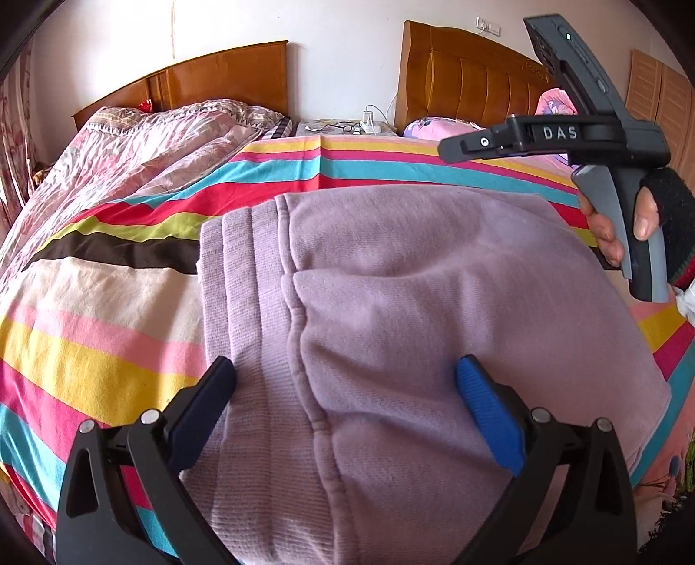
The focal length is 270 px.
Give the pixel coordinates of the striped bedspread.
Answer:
[108, 313]

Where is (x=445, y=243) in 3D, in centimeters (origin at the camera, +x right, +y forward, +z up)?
(5.7, 14.6, 2.5)

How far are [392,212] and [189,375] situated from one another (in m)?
0.155

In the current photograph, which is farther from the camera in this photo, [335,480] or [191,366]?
[191,366]

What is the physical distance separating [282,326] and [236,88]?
151.4 centimetres

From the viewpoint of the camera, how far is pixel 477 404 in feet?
0.273

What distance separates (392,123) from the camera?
1.351 metres

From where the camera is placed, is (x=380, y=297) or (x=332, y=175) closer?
(x=380, y=297)

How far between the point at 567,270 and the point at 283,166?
0.330 meters

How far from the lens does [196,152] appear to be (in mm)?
742

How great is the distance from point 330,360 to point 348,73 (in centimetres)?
155.2

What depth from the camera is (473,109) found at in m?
1.130

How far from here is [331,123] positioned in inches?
47.59

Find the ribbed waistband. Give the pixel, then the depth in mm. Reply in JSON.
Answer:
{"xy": [243, 277], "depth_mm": 122}

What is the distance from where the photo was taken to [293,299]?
0.369 ft

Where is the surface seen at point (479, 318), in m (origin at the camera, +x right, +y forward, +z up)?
(0.061, 0.112, -0.015)

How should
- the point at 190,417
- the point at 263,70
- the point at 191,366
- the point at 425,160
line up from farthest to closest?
1. the point at 263,70
2. the point at 425,160
3. the point at 191,366
4. the point at 190,417

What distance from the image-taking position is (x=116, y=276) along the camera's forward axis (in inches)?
6.49

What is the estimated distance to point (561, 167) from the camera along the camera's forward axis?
0.907 m

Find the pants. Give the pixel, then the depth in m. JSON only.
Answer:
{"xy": [391, 304], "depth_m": 0.112}
